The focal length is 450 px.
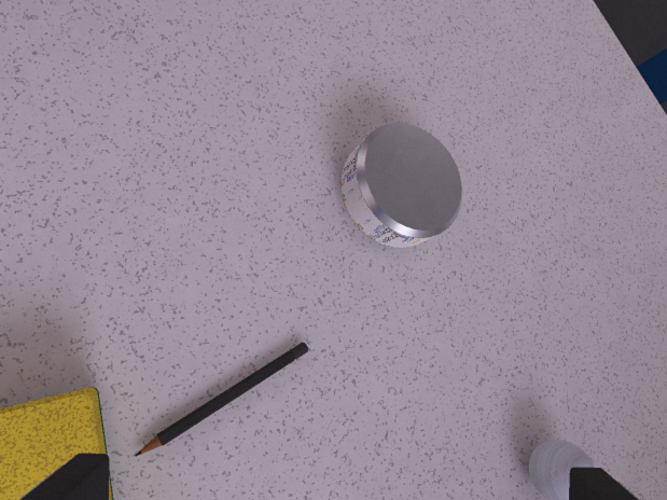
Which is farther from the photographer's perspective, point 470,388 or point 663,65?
point 663,65

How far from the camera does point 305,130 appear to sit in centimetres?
32.3

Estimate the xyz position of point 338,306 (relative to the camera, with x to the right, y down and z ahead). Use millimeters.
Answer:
(4, 38, 299)

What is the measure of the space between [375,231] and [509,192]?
0.497 ft

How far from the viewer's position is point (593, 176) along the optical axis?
1.422 feet

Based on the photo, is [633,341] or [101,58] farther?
[633,341]

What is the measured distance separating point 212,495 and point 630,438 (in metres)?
0.338

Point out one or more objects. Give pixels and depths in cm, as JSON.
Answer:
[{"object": "can", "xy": [401, 185], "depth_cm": 29.9}, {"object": "ball", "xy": [556, 469], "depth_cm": 29.3}, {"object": "pencil", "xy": [224, 399], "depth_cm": 25.2}]

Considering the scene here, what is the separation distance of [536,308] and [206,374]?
26.3 centimetres

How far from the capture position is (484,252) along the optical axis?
1.175 feet

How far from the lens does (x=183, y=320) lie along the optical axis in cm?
26.0

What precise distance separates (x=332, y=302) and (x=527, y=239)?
19.0cm

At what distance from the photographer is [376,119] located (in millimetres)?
350

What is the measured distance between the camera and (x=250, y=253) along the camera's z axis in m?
0.285

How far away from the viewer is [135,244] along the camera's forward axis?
0.854 ft

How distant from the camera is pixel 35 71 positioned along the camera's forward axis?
0.263 m

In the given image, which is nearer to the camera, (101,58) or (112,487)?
(112,487)

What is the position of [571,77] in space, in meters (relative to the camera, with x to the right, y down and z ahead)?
(0.245, -0.178, 0.459)
